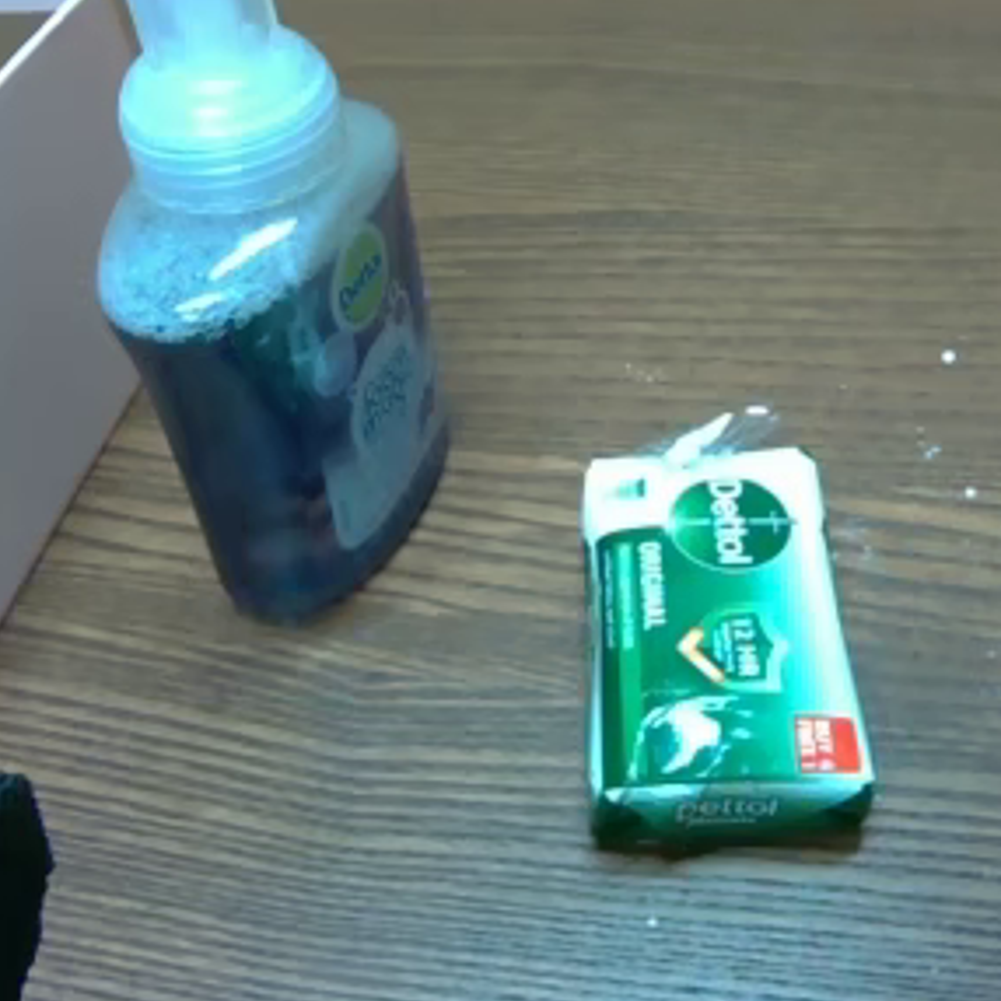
Which way should the wrist camera pan, right or left, to push the soap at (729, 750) out of the image soonest? left
If you stood where the camera is, facing the same way, which way, left or right, would you turn your head to look straight at the soap? right
Rotate this image 180 degrees: would the soap then appear lower than the bottle at (264, 257)? no
